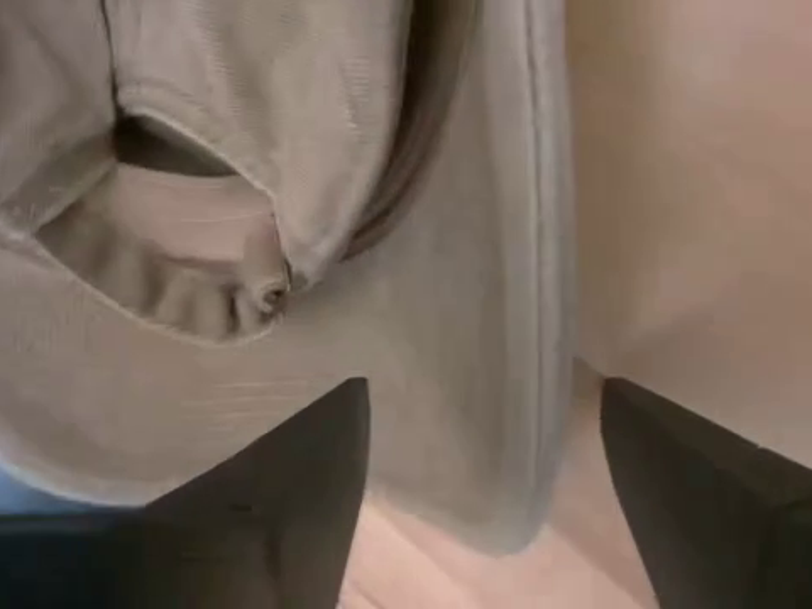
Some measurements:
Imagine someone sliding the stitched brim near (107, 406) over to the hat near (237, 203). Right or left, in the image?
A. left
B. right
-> B
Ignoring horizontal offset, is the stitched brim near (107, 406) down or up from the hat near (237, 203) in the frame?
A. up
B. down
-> B
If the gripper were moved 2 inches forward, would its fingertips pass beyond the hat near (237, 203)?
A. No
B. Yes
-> B
